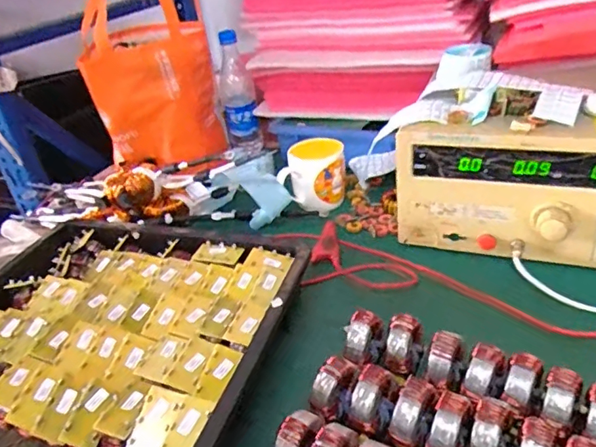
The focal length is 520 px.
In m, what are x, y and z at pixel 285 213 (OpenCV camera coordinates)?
(-0.019, -0.015, 0.788)

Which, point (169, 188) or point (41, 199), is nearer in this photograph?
point (169, 188)

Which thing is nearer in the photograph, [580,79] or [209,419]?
[209,419]

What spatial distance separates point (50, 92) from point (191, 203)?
41.4cm

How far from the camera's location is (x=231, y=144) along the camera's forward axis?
40.18 inches

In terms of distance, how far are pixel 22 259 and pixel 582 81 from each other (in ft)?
2.712

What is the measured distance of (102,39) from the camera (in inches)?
32.67

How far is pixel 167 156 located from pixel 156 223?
0.654 feet

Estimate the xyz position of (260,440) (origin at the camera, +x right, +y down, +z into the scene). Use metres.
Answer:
(-0.033, 0.195, 0.467)

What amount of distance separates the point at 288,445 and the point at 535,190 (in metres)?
0.401

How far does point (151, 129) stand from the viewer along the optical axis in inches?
34.73

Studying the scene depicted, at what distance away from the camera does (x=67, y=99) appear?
1051 mm

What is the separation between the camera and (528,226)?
2.045 ft

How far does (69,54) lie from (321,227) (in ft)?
2.033

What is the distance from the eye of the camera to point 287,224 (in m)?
0.764

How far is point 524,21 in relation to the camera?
767 millimetres

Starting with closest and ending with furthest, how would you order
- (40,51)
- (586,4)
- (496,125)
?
(496,125) → (586,4) → (40,51)

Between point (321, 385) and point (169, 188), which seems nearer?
point (321, 385)

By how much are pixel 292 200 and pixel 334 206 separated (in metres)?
0.068

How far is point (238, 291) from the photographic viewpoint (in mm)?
577

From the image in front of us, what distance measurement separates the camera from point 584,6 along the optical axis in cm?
73.8

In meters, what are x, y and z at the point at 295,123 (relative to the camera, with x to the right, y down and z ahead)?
(-0.005, -0.176, 0.917)

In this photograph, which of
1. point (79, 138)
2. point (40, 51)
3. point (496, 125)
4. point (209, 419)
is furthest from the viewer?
point (79, 138)
